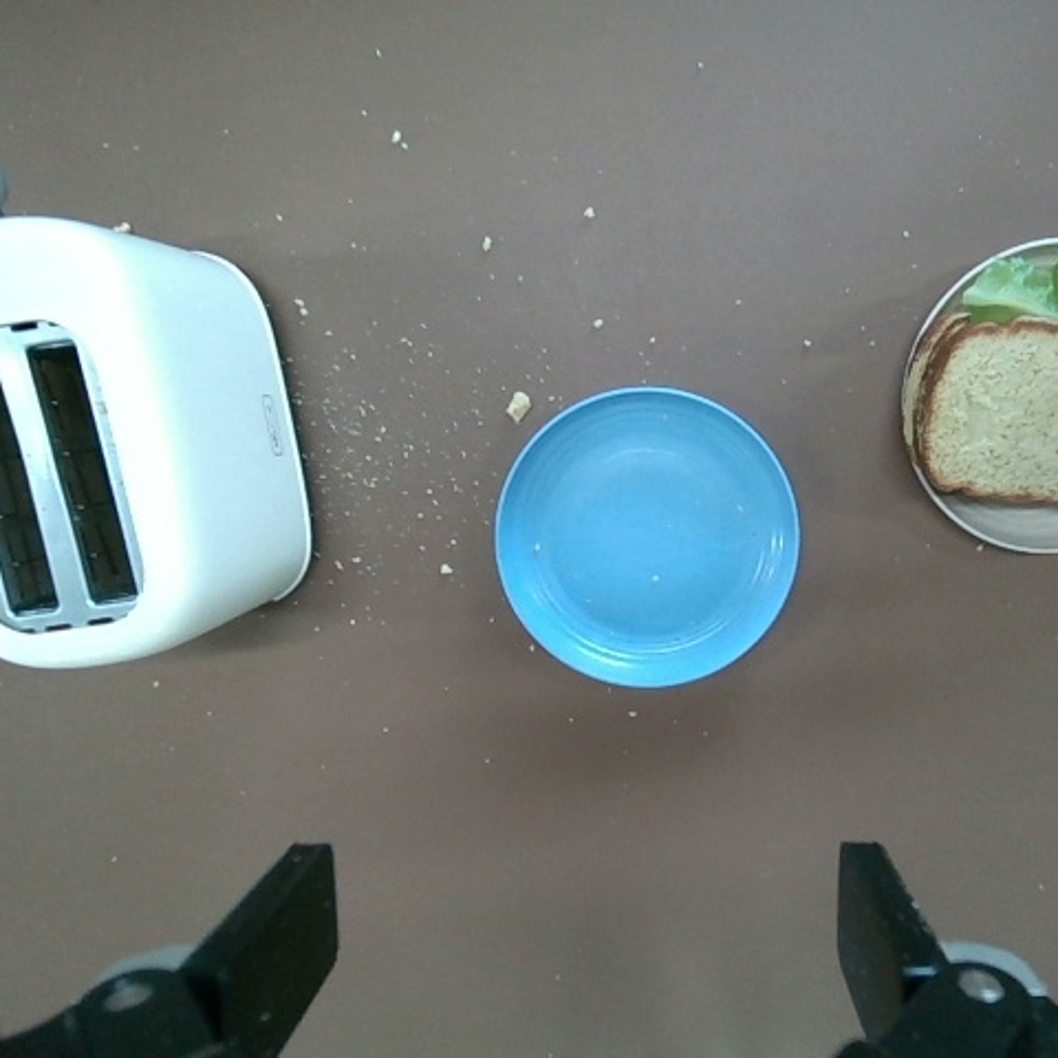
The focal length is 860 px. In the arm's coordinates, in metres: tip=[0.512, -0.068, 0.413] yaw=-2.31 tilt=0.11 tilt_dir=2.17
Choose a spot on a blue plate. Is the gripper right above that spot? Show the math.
Blue plate: at (649, 516)
Where the gripper would land: (644, 512)
Error right in the image ≈ 0.003 m
Error up in the image ≈ -0.003 m
Image right, in the arm's axes = (cos(yaw), sin(yaw)) = (cos(-2.31), sin(-2.31)) = (-0.674, -0.739)
Image up, in the arm's axes = (-sin(yaw), cos(yaw)) = (0.739, -0.674)
Move = error right × image right + error up × image up = 0.003 × (-0.674, -0.739) + (-0.003) × (0.739, -0.674) = (-0.004, 0.000) m
New position = tip + move = (0.512, -0.068) + (-0.004, 0.000) = (0.508, -0.068) m
Length of the move = √((-0.004)² + 0.000²) = 0.004 m
Lined up (within 0.02 m)? 0.004 < 0.02, so yes
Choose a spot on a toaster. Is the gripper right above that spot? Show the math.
Toaster: at (120, 501)
Where the gripper would land: (644, 512)
Error right in the image ≈ -0.253 m
Error up in the image ≈ 0.035 m
Image right, in the arm's axes = (cos(yaw), sin(yaw)) = (cos(-2.31), sin(-2.31)) = (-0.674, -0.739)
Image up, in the arm's axes = (-sin(yaw), cos(yaw)) = (0.739, -0.674)
Move = error right × image right + error up × image up = -0.253 × (-0.674, -0.739) + 0.035 × (0.739, -0.674) = (0.196, 0.163) m
New position = tip + move = (0.512, -0.068) + (0.196, 0.163) = (0.708, 0.095) m
Length of the move = √(0.196² + 0.163²) = 0.255 m
Lined up (within 0.02 m)? 0.255 ≥ 0.02, so no
